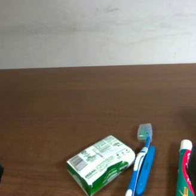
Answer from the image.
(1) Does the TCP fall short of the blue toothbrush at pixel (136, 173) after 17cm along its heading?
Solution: No.
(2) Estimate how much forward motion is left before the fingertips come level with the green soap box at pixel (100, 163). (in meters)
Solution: About 0.117m.
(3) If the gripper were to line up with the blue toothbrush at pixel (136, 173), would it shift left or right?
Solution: Right.
